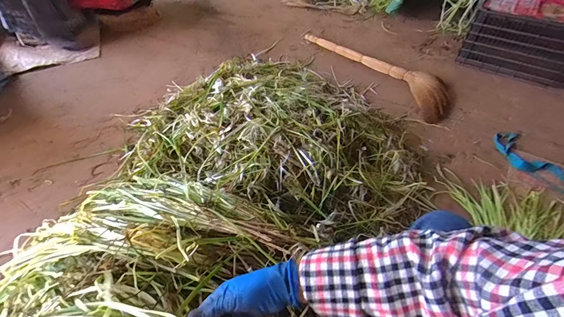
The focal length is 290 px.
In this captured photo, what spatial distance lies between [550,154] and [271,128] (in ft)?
3.327

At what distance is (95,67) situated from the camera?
5.306ft

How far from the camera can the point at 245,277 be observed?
381 millimetres

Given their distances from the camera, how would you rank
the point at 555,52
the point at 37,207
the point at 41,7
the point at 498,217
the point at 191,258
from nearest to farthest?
the point at 191,258 → the point at 498,217 → the point at 37,207 → the point at 555,52 → the point at 41,7

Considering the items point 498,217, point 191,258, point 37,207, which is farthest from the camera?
point 37,207

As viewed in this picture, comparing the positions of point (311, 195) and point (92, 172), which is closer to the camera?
point (311, 195)

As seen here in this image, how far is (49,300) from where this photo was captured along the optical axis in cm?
50.2

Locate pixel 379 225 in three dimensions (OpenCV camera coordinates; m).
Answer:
(0.297, 0.206, 0.882)

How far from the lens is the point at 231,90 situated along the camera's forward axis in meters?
1.153

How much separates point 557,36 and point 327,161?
1.142 meters

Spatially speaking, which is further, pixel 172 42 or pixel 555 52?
pixel 172 42

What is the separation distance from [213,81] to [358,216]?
774 mm

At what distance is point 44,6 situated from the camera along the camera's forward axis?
1.570 meters

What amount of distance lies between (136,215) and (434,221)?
0.578m

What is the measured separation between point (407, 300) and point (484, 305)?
9.0 centimetres

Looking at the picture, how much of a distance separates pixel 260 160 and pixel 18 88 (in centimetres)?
142.0

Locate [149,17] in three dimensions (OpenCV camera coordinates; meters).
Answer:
(-0.874, -0.935, 1.915)

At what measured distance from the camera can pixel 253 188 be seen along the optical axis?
86.6 cm

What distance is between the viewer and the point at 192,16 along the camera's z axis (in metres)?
1.925

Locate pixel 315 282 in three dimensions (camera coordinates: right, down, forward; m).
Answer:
(0.041, 0.155, 0.361)

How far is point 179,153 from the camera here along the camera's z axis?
3.339 feet

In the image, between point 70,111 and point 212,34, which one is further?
point 212,34

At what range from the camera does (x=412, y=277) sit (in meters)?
0.337
